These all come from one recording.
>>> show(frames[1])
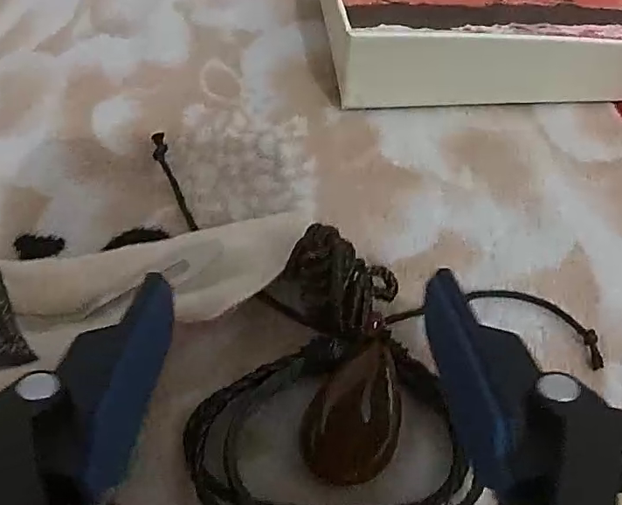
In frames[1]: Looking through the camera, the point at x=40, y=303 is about 5 inches away.
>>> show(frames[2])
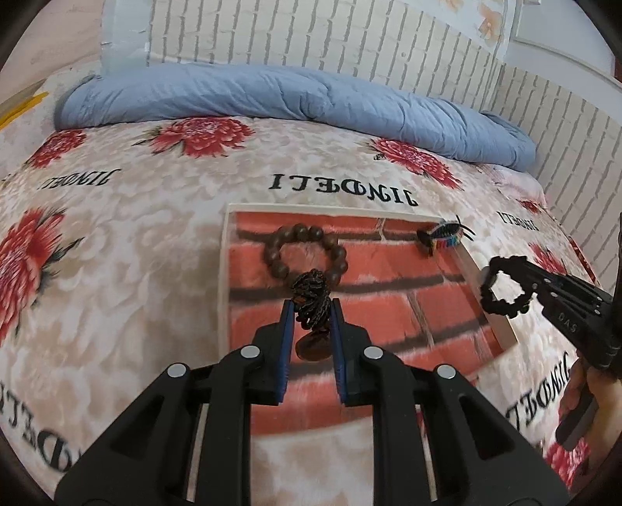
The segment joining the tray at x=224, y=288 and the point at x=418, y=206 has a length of 15 inches.
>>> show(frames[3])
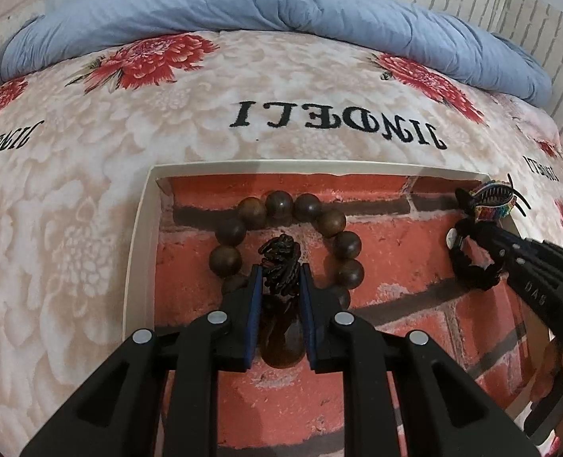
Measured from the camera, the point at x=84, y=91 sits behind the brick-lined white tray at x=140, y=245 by 5 inches.
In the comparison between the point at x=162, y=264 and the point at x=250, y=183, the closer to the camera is the point at x=162, y=264.
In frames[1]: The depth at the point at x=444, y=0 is 9 inches.
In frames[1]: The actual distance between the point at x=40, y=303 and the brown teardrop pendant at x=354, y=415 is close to 3 inches.
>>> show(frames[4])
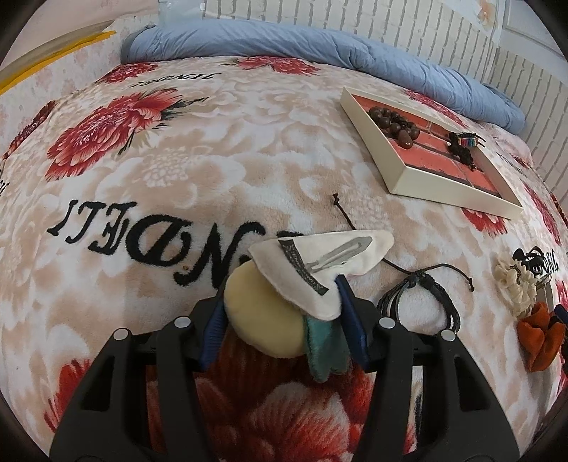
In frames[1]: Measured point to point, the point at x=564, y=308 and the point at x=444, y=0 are 6 inches apart.
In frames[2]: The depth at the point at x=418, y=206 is 17 inches.
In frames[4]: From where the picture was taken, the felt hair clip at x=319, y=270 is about 4 inches away.
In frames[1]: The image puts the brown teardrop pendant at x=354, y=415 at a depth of 5 inches.
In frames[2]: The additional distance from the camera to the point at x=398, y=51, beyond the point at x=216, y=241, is 21 inches.
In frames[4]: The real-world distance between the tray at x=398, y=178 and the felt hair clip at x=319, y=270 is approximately 5 inches.
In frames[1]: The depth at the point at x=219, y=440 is 5 inches.
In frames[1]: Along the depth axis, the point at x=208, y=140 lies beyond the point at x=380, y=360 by 2 inches.
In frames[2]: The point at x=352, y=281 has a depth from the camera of 10 inches.
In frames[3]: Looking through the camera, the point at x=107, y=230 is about 6 inches away.
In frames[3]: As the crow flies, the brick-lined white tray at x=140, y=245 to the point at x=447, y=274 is 9 inches.
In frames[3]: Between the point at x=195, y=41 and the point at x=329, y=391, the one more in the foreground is the point at x=329, y=391.
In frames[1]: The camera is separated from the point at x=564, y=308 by 6 inches.
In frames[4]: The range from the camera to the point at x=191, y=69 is 18 inches.
